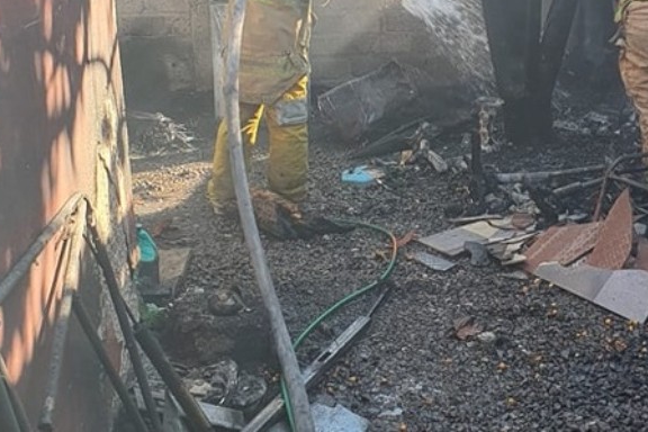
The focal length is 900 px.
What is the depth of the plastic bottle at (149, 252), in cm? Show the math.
Endpoints: (144, 227), (147, 288)
True span ≈ 30.4 cm
Span in pixels = √((147 - 144)² + (288 - 227)²) = 61 px
Distance from the camera = focal length · true span / span in pixels = 900 · 30.4 / 61 = 448.5 cm
